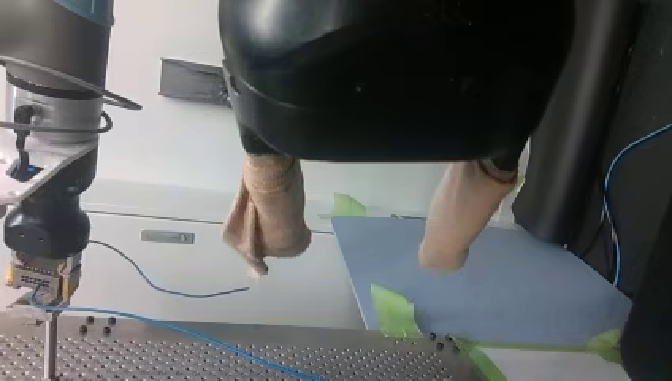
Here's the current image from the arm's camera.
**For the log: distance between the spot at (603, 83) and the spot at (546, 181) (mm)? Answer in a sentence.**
The distance separating the spot at (603, 83) and the spot at (546, 181) is roughly 273 millimetres.

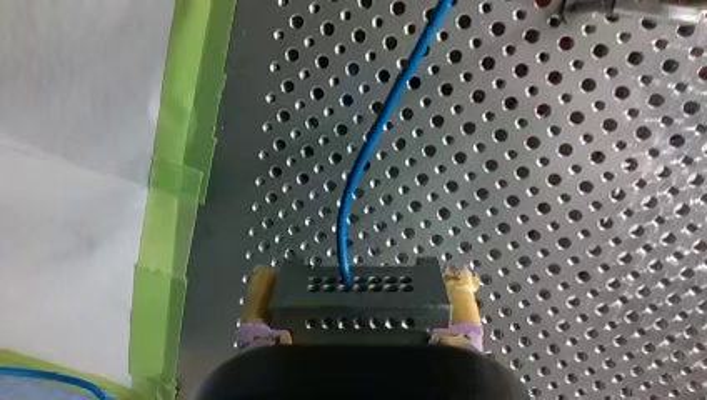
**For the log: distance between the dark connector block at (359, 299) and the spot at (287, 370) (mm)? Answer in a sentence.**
The distance separating the dark connector block at (359, 299) and the spot at (287, 370) is roughly 36 millimetres.

